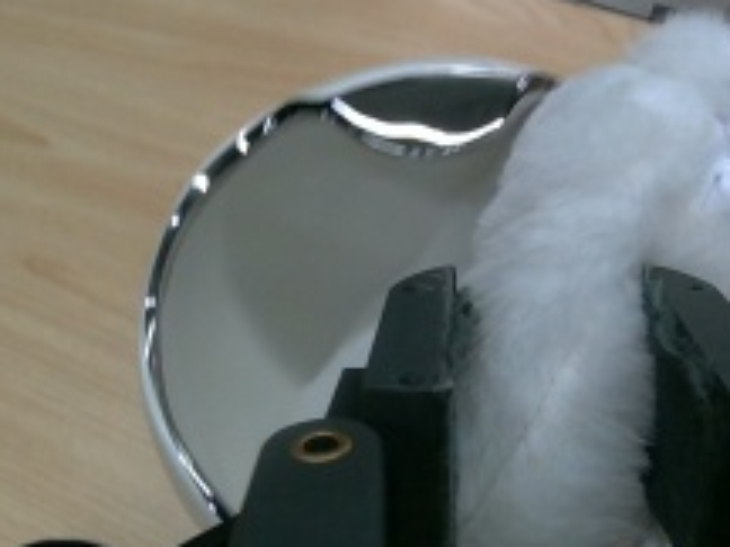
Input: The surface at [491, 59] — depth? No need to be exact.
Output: Roughly 14 inches.
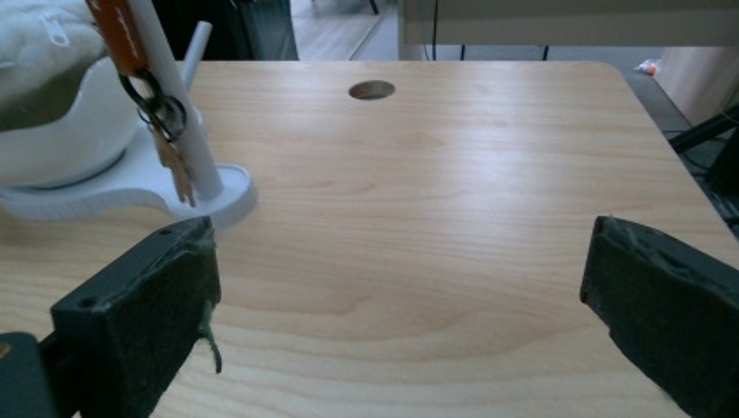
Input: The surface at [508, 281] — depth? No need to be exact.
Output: Roughly 8 inches.
